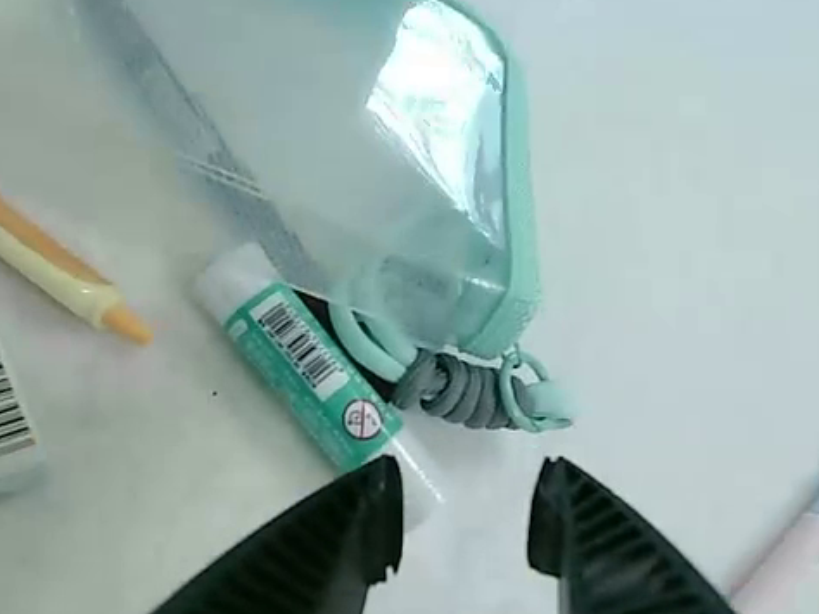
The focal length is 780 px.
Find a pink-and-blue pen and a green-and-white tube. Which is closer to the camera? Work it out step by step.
Pink-and-blue pen: at (811, 537), depth ≈ 25.8 cm
Green-and-white tube: at (311, 370), depth ≈ 18.8 cm
Depths: 18.8 < 25.8
Answer: green-and-white tube
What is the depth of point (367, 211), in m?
0.235
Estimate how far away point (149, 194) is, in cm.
20.8
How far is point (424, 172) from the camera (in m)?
0.249
